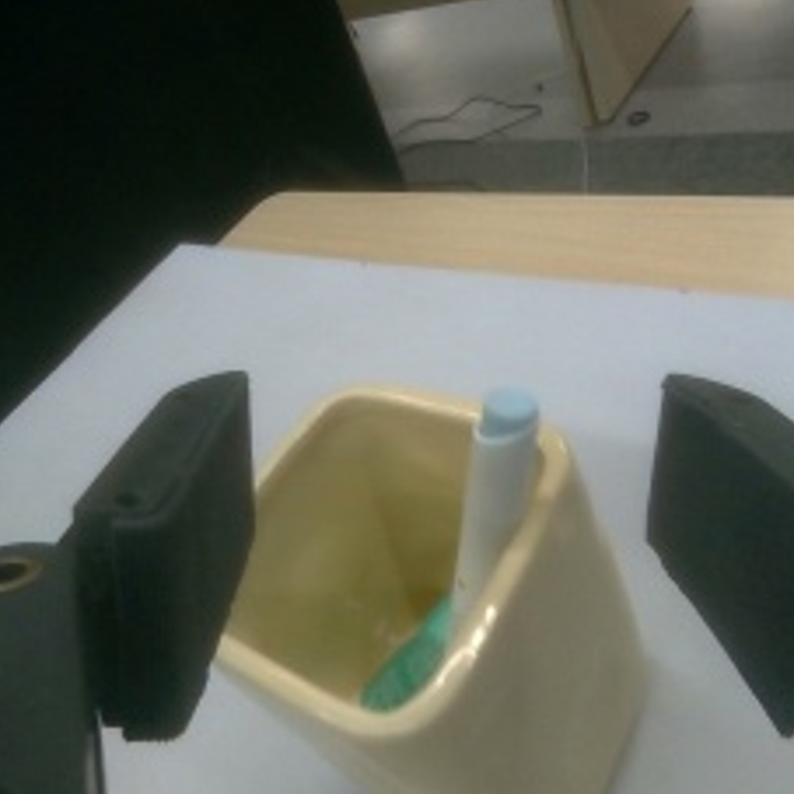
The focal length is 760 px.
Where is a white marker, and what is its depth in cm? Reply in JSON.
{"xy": [505, 435], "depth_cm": 14.5}
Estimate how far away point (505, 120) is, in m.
1.976
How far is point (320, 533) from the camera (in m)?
0.222
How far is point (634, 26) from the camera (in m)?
1.771
